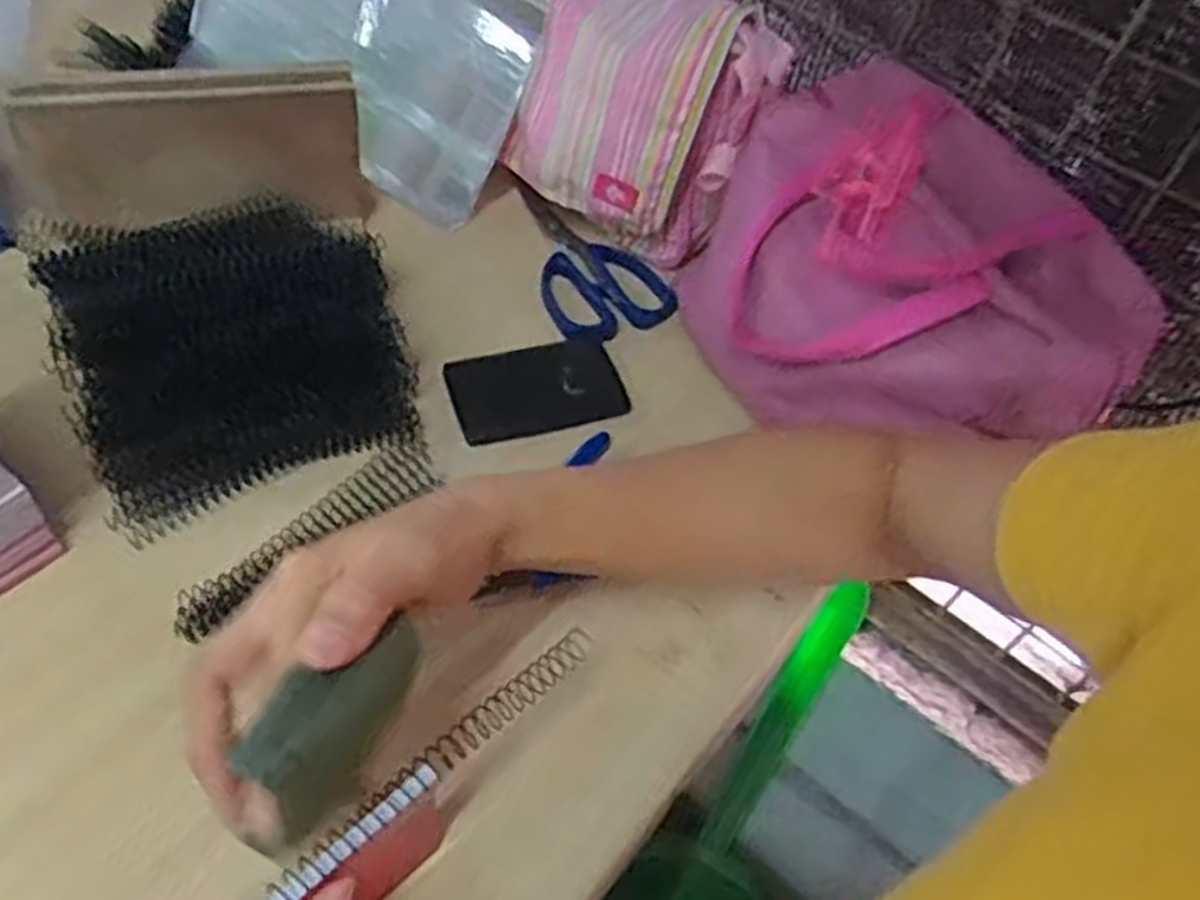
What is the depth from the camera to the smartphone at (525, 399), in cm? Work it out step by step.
Edge pixels: (452, 406), (619, 375)
Real size parallel to the image plane ≈ 10.5 cm
Size in pixels = √((619 - 452)² + (406 - 375)²) = 170 px
Focal length ≈ 970 px
Depth = focal length · real size / size in pixels = 970 · 10.5 / 170 = 59.9 cm
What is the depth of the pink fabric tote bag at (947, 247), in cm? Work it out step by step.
Edge pixels: (676, 291), (1157, 291)
Real size parallel to the image plane ≈ 27.8 cm
Size in pixels = 1157 - 676 = 481 px
Depth = focal length · real size / size in pixels = 970 · 27.8 / 481 = 56.1 cm
